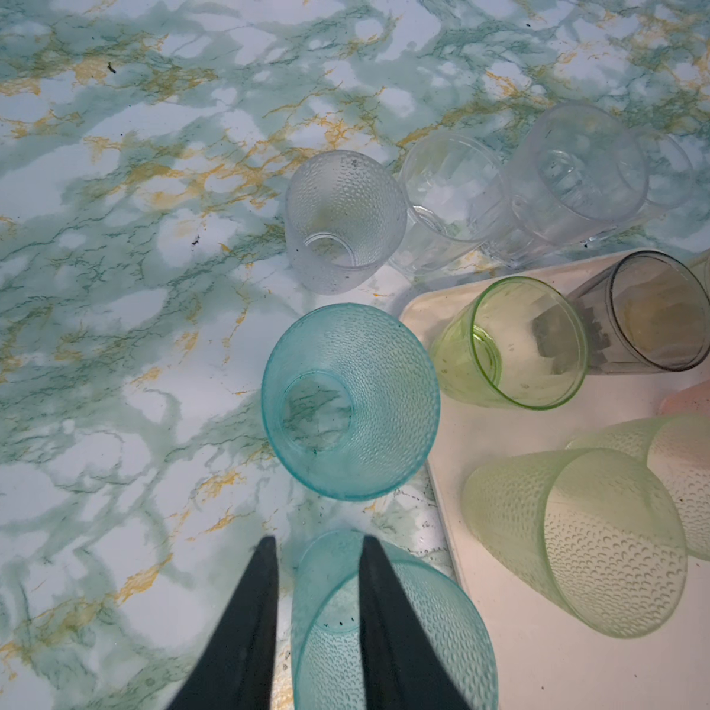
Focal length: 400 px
Question: what's the side-to-side gap from the fingers to the tray near (645, 670)
Answer in centimeters.
Answer: Right 22.5 cm.

Question: If the hand keeps moving straight where it points, how far until the fingertips are level with the tray near (645, 670)? Answer in centimeters.
Answer: About 8.0 cm.

Question: tell me up or down in the wrist image to point at the tray near (645, 670)
Answer: Down.

